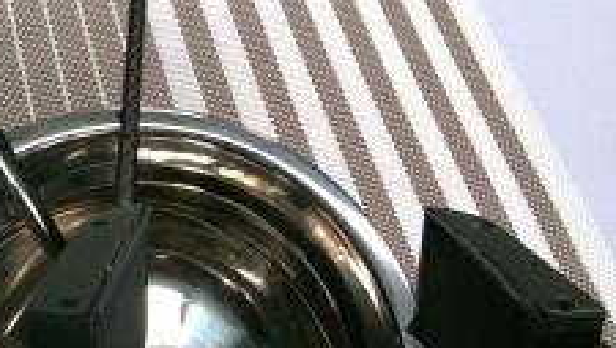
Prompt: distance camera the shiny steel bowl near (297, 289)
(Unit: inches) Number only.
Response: 7

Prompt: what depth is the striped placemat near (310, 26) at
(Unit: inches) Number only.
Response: 10

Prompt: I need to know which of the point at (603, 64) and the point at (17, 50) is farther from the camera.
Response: point at (603, 64)

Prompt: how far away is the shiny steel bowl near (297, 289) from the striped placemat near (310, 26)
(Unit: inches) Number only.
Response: 5

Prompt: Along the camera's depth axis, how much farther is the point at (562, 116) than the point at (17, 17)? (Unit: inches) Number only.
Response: 2

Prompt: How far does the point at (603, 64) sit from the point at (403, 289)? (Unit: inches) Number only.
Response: 8

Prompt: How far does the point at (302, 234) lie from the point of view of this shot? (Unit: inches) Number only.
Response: 6

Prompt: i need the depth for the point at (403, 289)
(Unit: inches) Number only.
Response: 6

